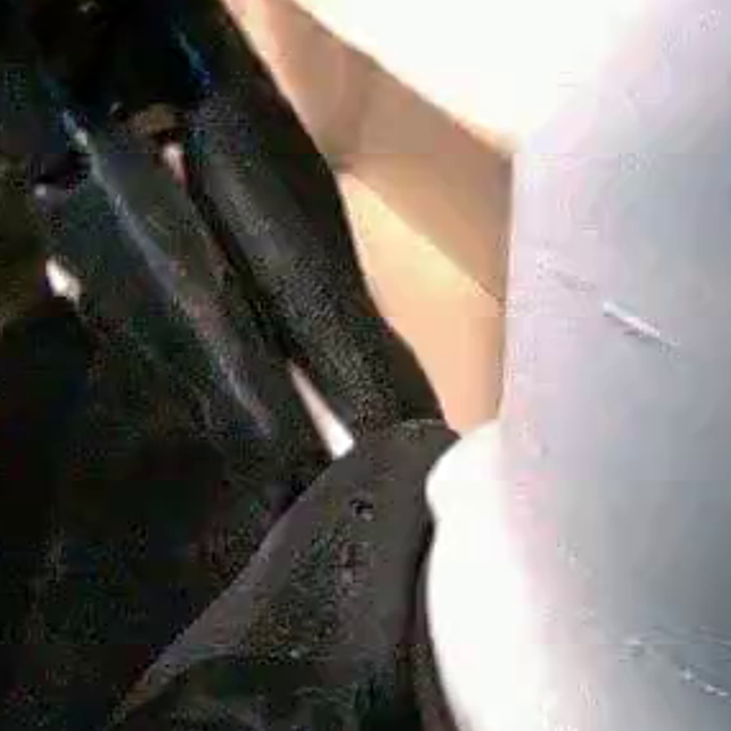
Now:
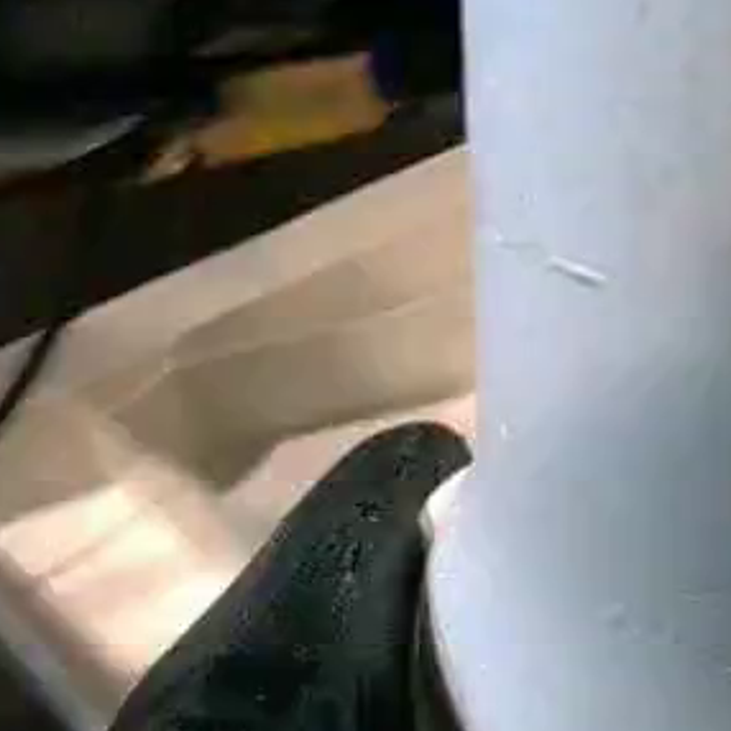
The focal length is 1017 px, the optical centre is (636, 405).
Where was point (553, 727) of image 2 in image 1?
moved
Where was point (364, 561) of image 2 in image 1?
on the gripper
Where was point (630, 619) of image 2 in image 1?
moved
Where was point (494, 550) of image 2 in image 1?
on the gripper
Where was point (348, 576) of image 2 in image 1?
on the gripper
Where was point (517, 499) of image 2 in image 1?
on the gripper
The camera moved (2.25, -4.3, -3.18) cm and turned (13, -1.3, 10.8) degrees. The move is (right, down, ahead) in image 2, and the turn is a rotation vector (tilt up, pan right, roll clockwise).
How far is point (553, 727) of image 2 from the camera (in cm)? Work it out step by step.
Match in image 1: it moved, so can't triangulate
Estimated depth ≈ 6.5 cm
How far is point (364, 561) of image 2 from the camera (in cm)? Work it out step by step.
Match in image 1: it moves with the camera, so can't triangulate
Estimated depth ≈ 7.3 cm
